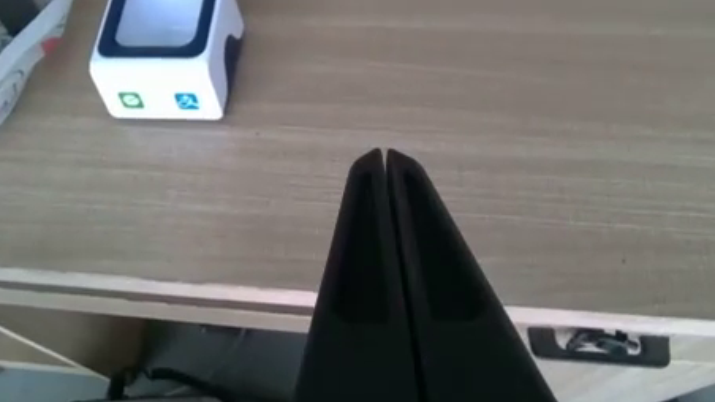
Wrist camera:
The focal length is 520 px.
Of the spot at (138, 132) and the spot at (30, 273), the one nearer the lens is the spot at (30, 273).
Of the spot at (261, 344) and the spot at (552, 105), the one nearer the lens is the spot at (552, 105).
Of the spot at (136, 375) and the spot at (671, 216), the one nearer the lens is the spot at (671, 216).
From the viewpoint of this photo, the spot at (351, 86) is 446 mm away.
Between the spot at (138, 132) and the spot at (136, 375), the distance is 737 mm.
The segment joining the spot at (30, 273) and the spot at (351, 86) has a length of 288 mm.
